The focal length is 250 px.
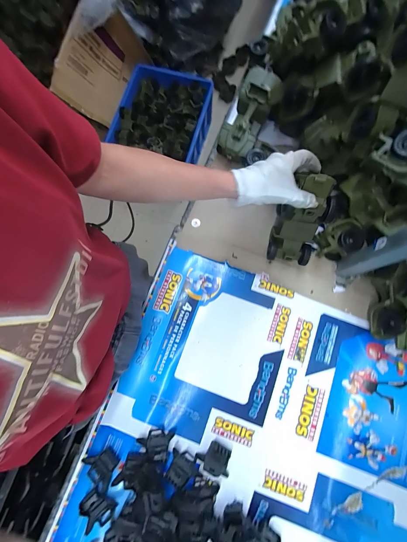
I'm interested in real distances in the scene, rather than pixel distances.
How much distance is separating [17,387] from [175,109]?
4.465 feet

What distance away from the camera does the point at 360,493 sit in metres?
0.457

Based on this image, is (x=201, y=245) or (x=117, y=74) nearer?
(x=201, y=245)

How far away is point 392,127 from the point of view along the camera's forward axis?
443mm

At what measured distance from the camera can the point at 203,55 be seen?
132.7cm

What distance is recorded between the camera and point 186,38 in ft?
4.120

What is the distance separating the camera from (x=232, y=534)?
414 millimetres

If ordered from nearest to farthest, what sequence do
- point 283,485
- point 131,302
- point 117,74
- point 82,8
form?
point 131,302
point 283,485
point 82,8
point 117,74

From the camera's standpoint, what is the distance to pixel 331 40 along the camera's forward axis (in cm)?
42.9

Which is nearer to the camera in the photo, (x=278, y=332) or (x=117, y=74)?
(x=278, y=332)

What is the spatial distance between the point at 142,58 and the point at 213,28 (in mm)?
390

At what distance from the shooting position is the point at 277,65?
512mm

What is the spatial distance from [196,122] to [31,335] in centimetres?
132.3

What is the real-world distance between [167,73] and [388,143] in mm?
1214

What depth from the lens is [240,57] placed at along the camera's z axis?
1456mm

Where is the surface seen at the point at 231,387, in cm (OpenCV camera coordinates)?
(5.6, 23.0, 49.6)

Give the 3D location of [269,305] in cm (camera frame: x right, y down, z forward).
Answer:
(14.0, 7.3, 53.1)

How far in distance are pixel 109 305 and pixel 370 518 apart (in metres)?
0.588

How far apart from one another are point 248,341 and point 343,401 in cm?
21.4

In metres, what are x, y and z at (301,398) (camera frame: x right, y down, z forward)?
(0.193, 0.250, 0.492)

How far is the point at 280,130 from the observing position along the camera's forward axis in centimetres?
61.6

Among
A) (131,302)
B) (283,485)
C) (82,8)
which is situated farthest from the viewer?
(82,8)

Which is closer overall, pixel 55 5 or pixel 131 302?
pixel 131 302
